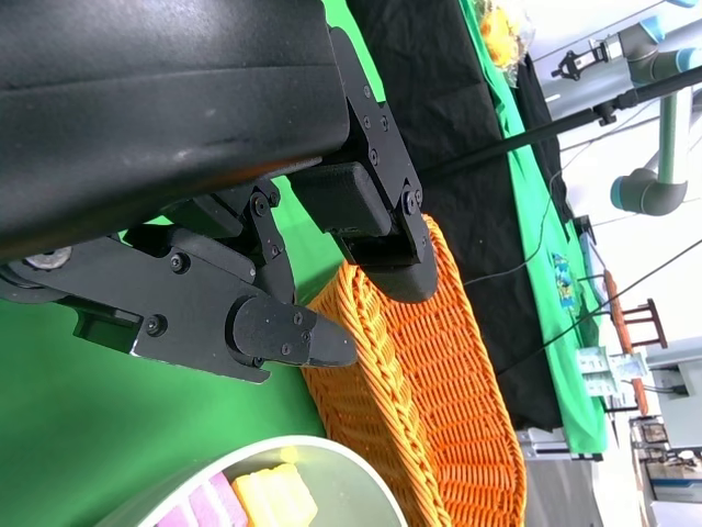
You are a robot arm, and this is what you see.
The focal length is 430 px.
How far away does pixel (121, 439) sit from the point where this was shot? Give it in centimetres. 21.2
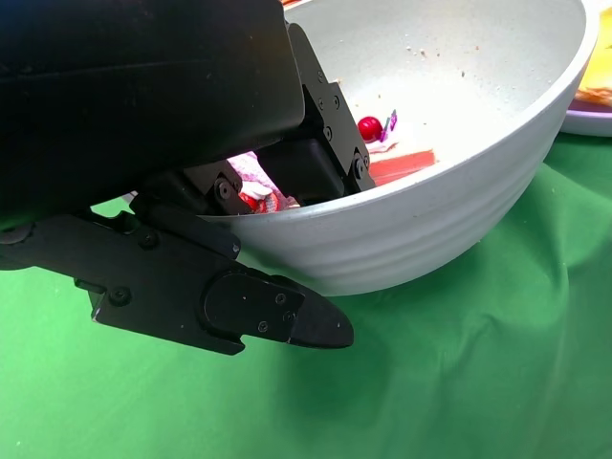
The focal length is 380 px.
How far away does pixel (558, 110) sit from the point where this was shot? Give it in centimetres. 12.1
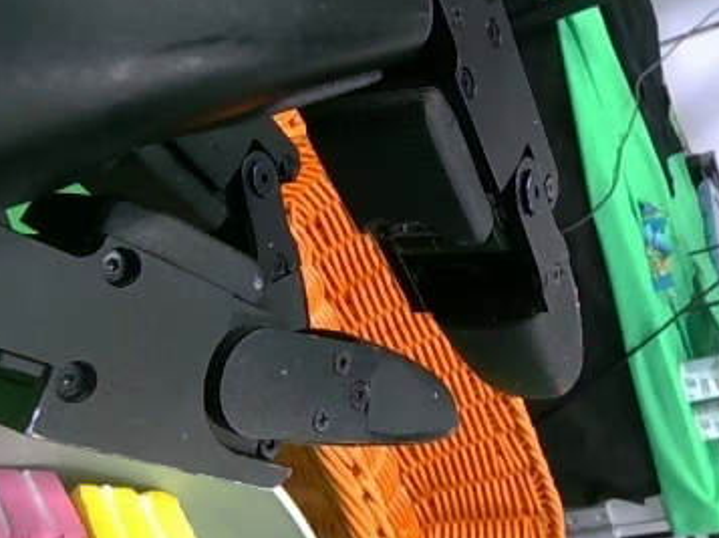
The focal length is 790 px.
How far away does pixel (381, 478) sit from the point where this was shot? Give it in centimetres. 44.4
